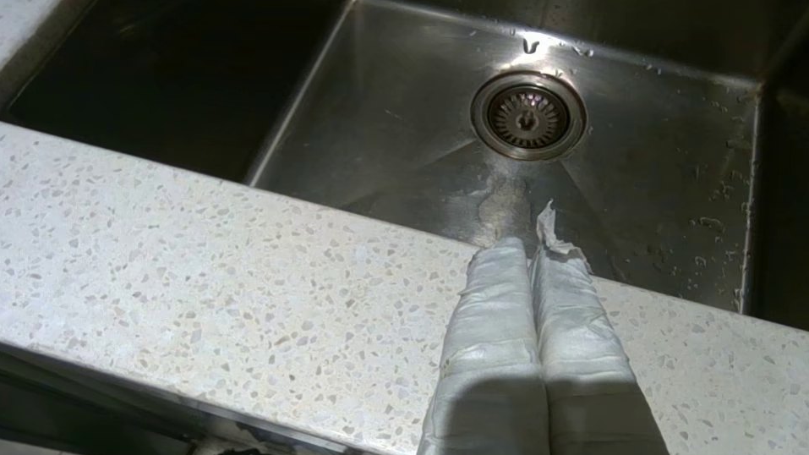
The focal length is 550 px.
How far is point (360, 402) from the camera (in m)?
0.207
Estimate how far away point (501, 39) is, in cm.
62.2
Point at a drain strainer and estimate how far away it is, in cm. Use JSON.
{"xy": [526, 105], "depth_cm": 58.3}
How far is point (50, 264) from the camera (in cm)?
22.8
